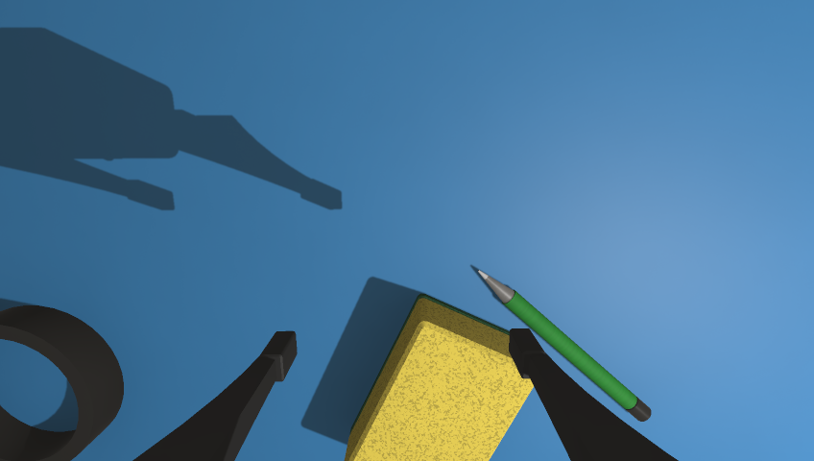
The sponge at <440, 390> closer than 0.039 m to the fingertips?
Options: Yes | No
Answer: No
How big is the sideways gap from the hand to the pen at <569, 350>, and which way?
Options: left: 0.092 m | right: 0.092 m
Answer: right: 0.092 m
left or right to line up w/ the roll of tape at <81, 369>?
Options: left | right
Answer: left
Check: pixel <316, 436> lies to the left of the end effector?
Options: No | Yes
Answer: Yes
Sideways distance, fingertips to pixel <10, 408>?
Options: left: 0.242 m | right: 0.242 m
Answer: left: 0.242 m
